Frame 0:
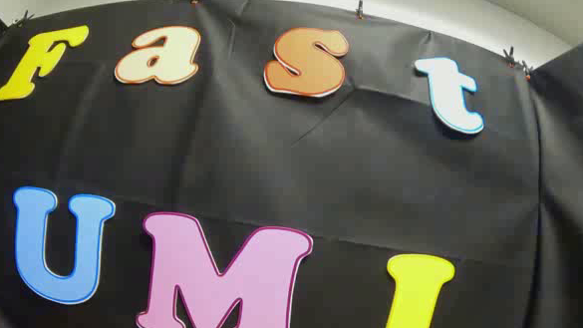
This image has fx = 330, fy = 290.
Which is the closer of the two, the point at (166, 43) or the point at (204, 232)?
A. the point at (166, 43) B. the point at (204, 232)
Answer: B. the point at (204, 232)
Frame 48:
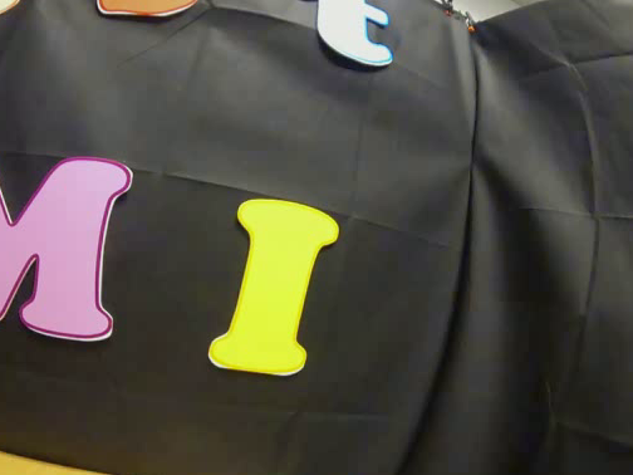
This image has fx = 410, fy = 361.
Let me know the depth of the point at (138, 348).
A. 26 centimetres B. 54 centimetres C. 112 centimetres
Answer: B. 54 centimetres
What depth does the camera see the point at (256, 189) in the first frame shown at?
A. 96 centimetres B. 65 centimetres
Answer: B. 65 centimetres
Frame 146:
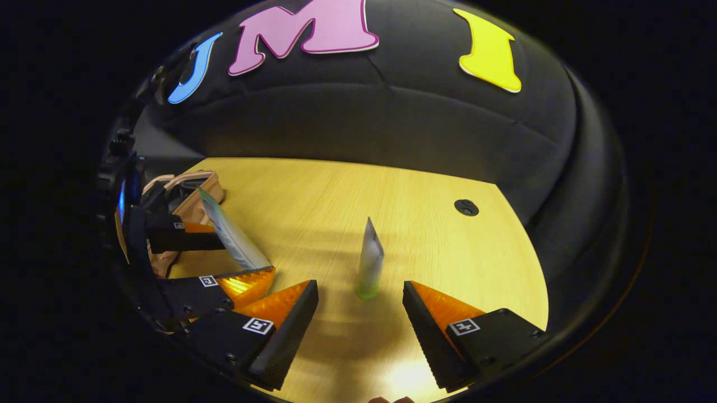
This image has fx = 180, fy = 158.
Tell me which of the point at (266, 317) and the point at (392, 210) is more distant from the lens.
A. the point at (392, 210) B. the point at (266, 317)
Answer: A. the point at (392, 210)
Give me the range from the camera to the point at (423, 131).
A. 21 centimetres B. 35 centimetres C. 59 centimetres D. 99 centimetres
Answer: B. 35 centimetres
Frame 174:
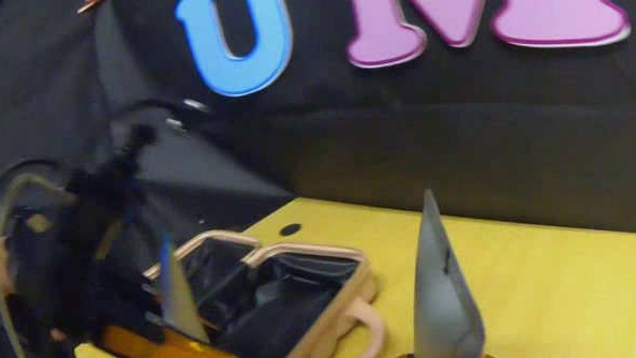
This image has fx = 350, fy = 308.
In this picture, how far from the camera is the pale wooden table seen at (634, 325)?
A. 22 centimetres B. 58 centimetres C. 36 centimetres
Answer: A. 22 centimetres
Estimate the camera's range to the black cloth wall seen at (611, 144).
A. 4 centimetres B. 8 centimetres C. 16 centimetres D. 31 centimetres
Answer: D. 31 centimetres
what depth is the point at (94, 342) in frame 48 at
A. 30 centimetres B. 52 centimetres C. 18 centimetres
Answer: B. 52 centimetres
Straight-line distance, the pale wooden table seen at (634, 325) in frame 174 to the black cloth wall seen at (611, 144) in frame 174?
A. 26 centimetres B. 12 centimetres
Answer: A. 26 centimetres
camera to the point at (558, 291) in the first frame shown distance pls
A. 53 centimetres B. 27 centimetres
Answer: A. 53 centimetres
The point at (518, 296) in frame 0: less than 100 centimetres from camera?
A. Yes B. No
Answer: A. Yes
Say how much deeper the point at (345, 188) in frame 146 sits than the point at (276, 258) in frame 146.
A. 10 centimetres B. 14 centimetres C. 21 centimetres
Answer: B. 14 centimetres
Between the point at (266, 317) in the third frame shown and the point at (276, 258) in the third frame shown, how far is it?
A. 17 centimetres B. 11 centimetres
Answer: A. 17 centimetres
